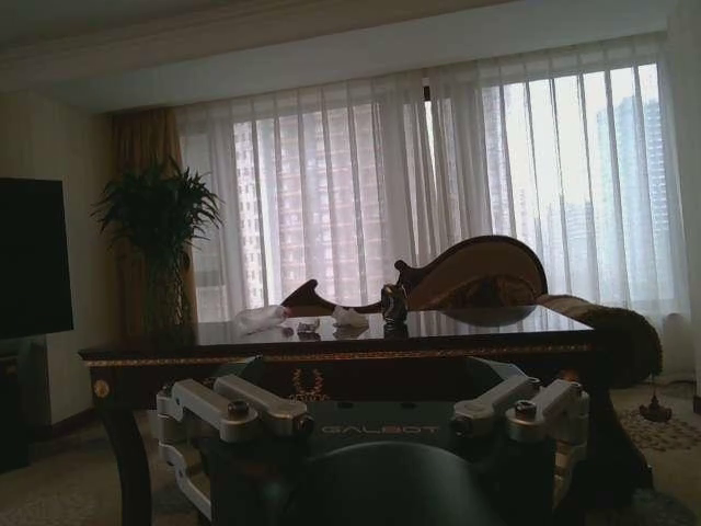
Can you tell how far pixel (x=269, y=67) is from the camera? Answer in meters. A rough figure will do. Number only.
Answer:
2.7
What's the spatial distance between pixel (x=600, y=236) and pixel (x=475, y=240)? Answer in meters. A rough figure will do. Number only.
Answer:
1.1
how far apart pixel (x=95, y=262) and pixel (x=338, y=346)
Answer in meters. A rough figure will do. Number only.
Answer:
2.9
